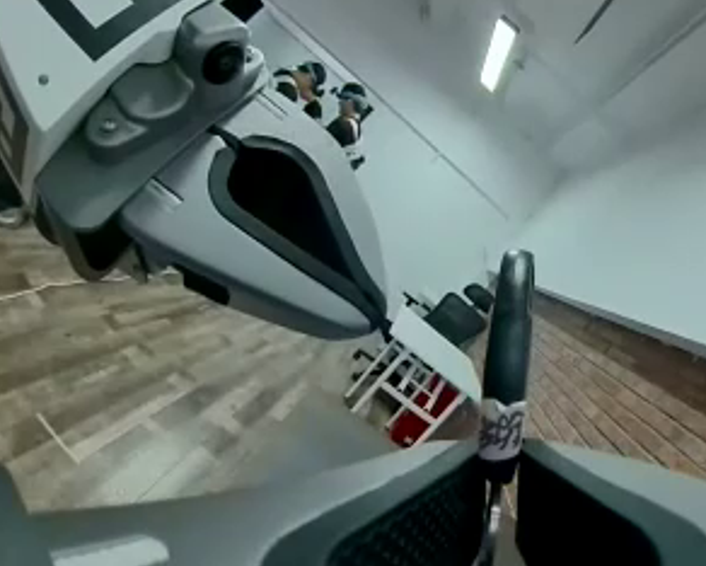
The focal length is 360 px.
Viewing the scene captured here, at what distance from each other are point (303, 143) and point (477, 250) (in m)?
4.504

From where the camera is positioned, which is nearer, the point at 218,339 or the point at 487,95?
the point at 218,339

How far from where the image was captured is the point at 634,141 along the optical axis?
2338mm

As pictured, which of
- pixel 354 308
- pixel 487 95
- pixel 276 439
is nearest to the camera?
pixel 354 308

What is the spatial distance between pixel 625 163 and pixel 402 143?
2.837 metres

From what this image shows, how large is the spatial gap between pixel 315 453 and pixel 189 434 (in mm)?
1061

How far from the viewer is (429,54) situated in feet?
14.013

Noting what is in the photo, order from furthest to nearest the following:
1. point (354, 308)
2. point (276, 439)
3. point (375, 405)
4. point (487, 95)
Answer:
1. point (487, 95)
2. point (375, 405)
3. point (276, 439)
4. point (354, 308)

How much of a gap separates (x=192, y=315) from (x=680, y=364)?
7.742 feet

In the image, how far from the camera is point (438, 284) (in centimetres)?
448.5

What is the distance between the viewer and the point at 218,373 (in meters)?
1.954

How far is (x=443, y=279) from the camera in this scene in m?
4.471

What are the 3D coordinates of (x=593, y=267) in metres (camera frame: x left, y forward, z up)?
(-1.179, 1.551, 0.074)

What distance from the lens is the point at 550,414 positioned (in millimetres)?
1308

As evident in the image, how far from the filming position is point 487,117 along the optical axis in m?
4.215

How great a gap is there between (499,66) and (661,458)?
348.3 cm

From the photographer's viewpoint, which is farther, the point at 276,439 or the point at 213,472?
the point at 213,472

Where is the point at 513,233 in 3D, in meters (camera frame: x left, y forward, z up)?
(-1.980, 4.282, 0.636)

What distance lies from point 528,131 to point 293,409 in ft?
15.109

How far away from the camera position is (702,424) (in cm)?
59.6

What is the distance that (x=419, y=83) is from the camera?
14.260 feet

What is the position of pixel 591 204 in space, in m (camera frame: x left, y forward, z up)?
(-1.745, 2.304, 0.609)

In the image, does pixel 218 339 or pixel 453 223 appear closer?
pixel 218 339
